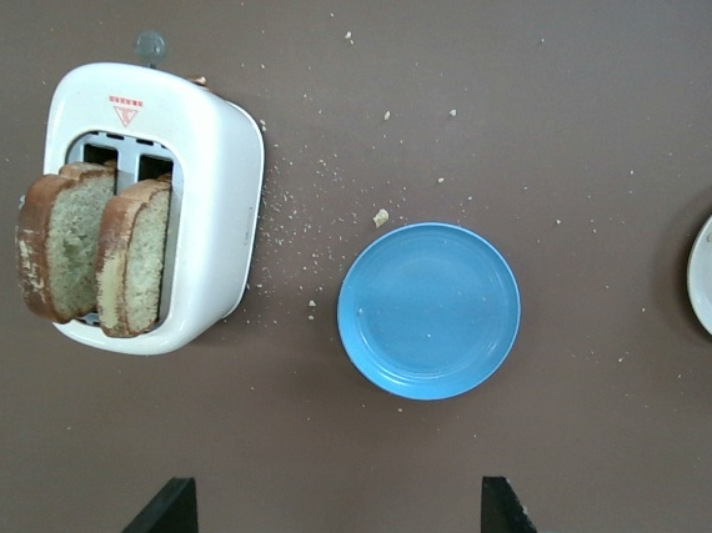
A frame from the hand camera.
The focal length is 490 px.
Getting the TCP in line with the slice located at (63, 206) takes 18.9 centimetres to the left and 11.3 centimetres up.
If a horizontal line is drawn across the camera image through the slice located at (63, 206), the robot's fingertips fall below it.
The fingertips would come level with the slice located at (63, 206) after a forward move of 15.6 centimetres.
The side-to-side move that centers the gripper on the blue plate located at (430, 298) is 7.5 centimetres to the right.
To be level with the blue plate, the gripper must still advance 37.9 centimetres.
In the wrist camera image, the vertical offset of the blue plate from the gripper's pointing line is 3.6 centimetres up.
